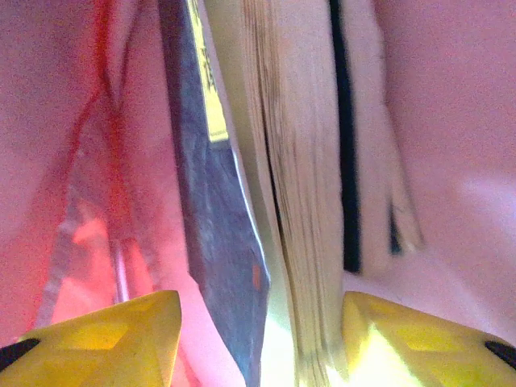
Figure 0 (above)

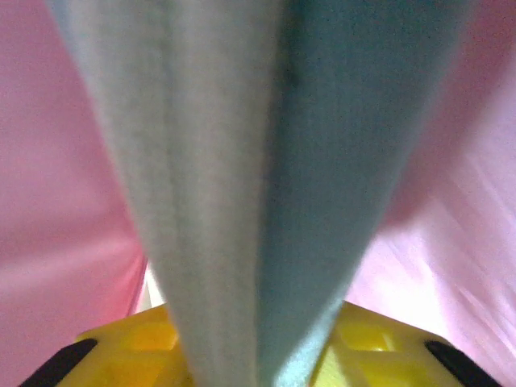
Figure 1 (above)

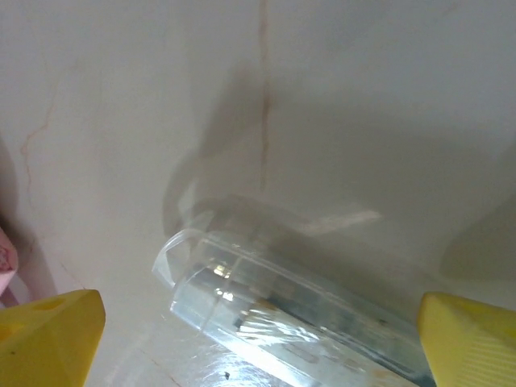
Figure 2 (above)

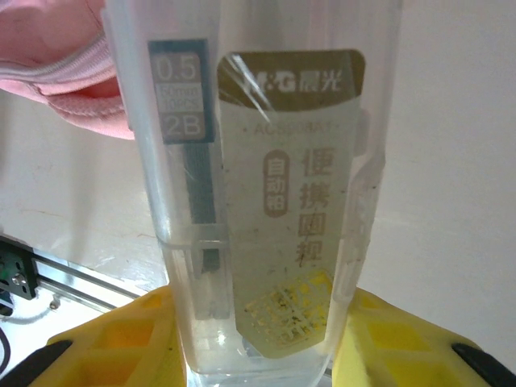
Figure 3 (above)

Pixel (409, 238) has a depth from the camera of 19.9 cm.
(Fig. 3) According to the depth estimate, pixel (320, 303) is 7.8 cm from the camera.
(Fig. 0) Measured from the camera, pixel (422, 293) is 13.5 cm away.
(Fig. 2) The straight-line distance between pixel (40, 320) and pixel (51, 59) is 8.1 cm.
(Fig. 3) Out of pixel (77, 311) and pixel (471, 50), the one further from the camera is pixel (77, 311).
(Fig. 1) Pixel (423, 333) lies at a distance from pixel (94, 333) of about 7.0 cm.
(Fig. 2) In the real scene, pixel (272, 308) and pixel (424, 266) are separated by 4.9 cm, point to point.
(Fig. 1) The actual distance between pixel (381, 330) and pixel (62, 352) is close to 6.6 cm.
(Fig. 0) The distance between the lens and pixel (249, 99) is 8.9 cm.
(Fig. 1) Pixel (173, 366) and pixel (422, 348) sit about 4.7 cm from each other.
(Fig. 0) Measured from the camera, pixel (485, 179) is 10.8 cm away.
